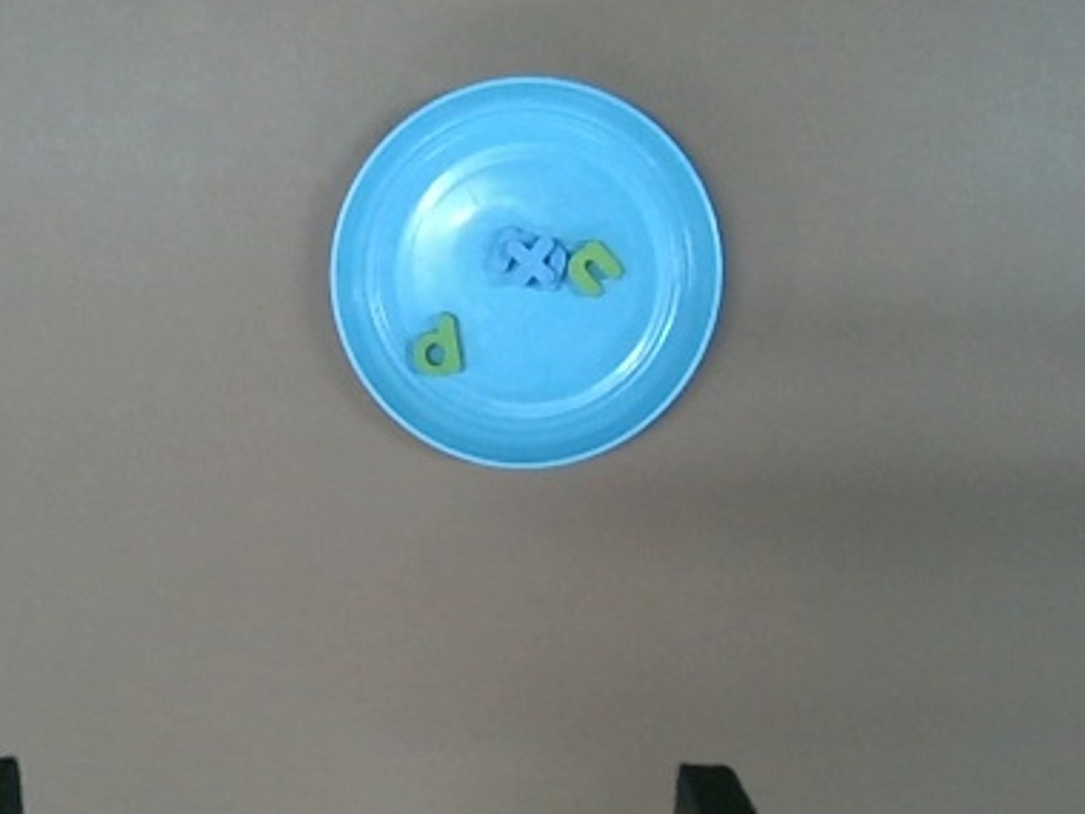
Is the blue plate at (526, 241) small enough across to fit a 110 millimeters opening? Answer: No.
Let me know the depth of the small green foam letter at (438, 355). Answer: The small green foam letter at (438, 355) sits about 595 millimeters away.
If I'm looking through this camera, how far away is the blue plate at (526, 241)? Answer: Roughly 580 millimeters from the viewpoint.
